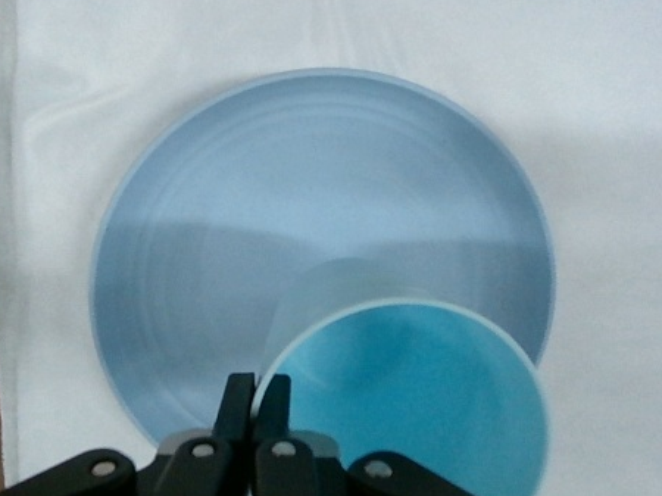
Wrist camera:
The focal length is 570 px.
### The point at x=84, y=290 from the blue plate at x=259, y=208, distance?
88 mm

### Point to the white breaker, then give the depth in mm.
No white breaker in view

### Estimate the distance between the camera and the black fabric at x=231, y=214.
Not in view

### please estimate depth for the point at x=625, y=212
274 mm

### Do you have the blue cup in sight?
Yes

